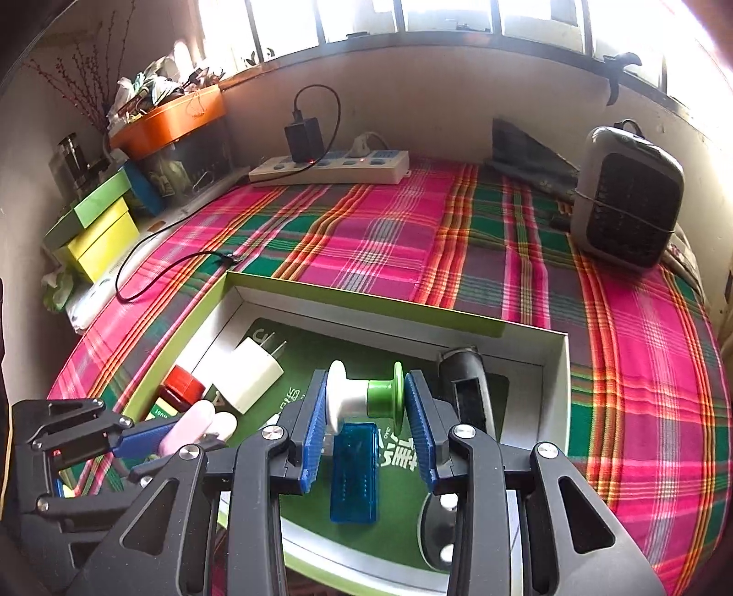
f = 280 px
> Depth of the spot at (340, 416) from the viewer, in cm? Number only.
11
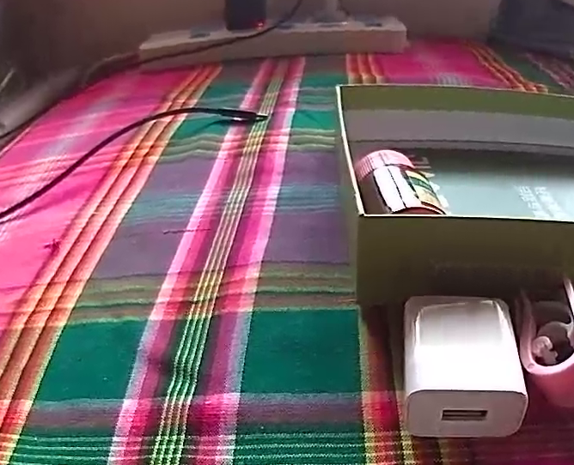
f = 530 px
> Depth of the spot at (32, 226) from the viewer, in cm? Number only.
26
